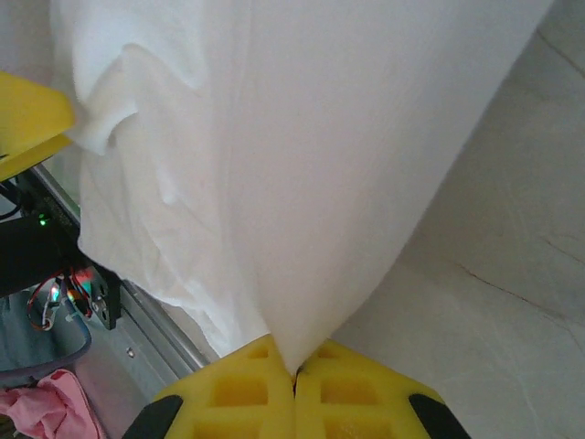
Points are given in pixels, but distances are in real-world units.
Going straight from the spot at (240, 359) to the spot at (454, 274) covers 6.3 cm.
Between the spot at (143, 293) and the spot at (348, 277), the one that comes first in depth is the spot at (348, 277).
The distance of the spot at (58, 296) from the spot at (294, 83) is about 34.9 cm.
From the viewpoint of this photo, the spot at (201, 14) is 11.8 cm away.
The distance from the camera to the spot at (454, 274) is 10.0 cm.
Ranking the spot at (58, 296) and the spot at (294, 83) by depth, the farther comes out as the spot at (58, 296).
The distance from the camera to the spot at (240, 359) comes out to 7.7 cm.
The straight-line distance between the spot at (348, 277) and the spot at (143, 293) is 19.5 cm.
